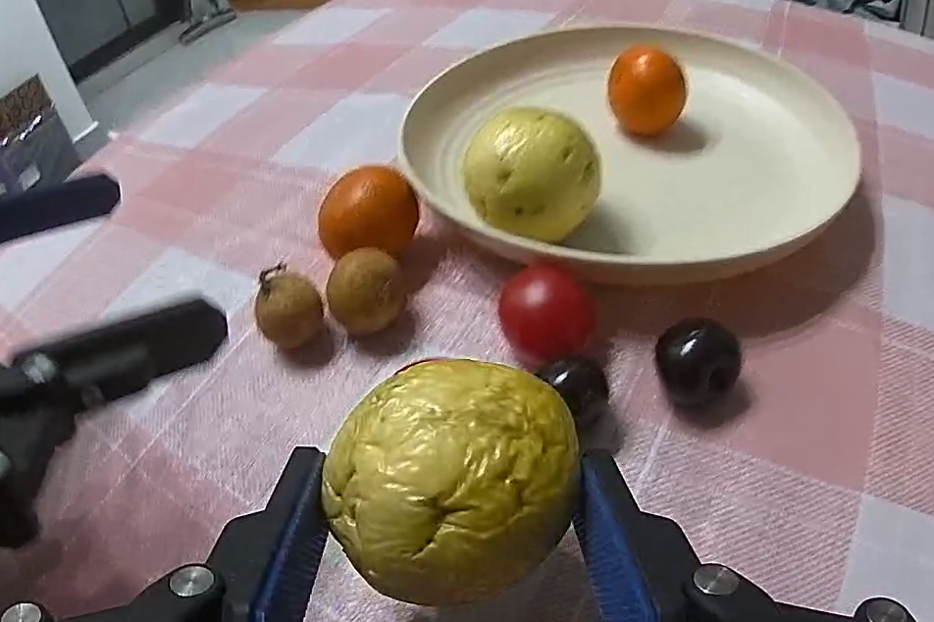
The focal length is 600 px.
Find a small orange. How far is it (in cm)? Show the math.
Position in the image: (371, 209)
Endpoints: (319, 212), (419, 211)
Size in pixels = √((419 - 319)² + (212 - 211)²) = 100 px
Actual size ≈ 3.7 cm
Distance from the camera = focal length · actual size / size in pixels = 600 · 3.7 / 100 = 22.2 cm
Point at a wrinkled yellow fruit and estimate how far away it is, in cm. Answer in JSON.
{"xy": [447, 492], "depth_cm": 9.3}
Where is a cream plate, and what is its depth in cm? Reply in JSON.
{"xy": [757, 164], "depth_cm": 22.9}
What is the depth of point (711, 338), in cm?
15.4
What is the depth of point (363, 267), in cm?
19.6
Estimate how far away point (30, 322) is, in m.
0.26
